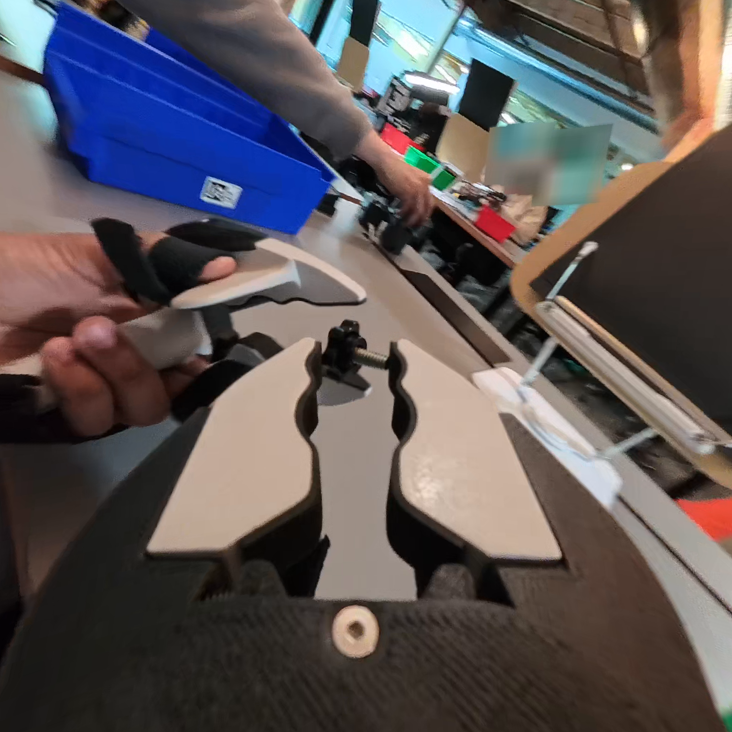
Looking at this photo, is pixel (22, 386) or pixel (347, 412) farther from where the picture was taken? Answer in a sentence. Of pixel (22, 386) and pixel (347, 412), the one sitting further away is pixel (347, 412).
Which one is deeper in the image, pixel (318, 345) or pixel (730, 25)? Answer in a sentence. Between pixel (730, 25) and pixel (318, 345), the one lying at greater depth is pixel (730, 25).
Let me know the depth of pixel (374, 437). Answer in a sentence. The camera sees pixel (374, 437) at a depth of 342 millimetres.
How far back from the lens is pixel (631, 431)? Answer in a sentence. The camera sees pixel (631, 431) at a depth of 3303 millimetres.
Depth reading at pixel (486, 565)? Answer in a sentence. From the lens, pixel (486, 565) is about 64 millimetres away.
